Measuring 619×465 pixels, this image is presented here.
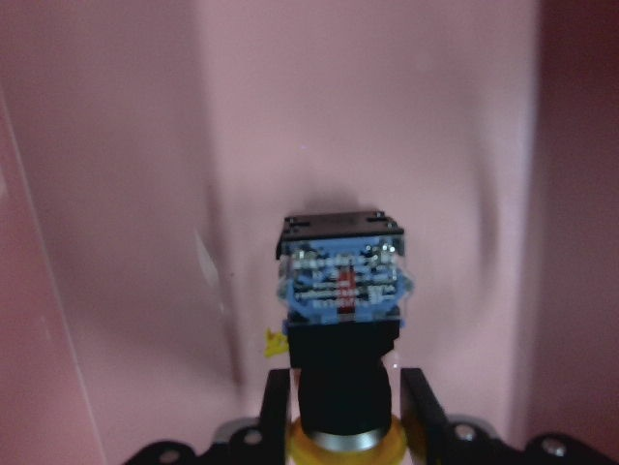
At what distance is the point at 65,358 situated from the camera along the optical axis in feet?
0.505

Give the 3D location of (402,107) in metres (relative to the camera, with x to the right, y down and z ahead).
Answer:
(0.028, -0.039, 0.137)

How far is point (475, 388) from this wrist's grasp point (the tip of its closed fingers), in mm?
52

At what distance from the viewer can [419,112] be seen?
5.41 inches

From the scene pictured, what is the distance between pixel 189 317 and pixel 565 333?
0.447 ft

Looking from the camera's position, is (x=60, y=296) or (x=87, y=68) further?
(x=60, y=296)

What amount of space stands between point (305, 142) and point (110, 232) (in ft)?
0.222

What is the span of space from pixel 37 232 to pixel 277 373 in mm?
90

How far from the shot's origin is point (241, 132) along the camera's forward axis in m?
0.137

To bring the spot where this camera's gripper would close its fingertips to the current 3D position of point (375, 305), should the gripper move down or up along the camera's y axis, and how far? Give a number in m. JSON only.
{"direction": "up", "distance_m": 0.038}

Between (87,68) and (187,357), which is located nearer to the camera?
(87,68)

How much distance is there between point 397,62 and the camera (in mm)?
133

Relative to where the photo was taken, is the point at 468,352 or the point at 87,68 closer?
the point at 87,68

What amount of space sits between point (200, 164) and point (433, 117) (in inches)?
2.88

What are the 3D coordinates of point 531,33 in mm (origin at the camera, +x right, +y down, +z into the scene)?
(65, -59, 132)

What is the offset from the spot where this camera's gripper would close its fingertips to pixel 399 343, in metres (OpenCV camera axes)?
(0.020, -0.018, 0.002)

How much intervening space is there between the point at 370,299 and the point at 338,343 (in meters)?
0.016

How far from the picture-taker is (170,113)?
13.3 centimetres

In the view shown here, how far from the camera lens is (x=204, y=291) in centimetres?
15.2

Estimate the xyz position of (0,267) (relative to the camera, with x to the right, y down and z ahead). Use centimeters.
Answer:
(-9.1, 1.0, 13.1)

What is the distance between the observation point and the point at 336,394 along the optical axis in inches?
5.04

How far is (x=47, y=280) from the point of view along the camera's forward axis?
0.146m

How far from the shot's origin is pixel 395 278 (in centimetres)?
12.1

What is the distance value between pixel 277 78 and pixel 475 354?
11.9 cm

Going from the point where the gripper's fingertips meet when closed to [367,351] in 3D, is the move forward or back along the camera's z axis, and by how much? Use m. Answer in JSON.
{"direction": "back", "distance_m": 0.034}
